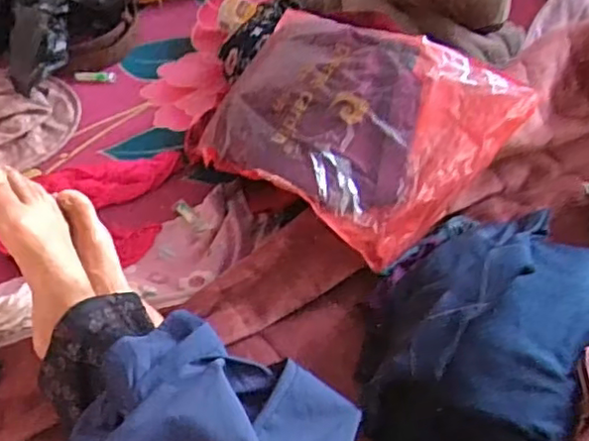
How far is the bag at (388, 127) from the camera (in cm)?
82.7
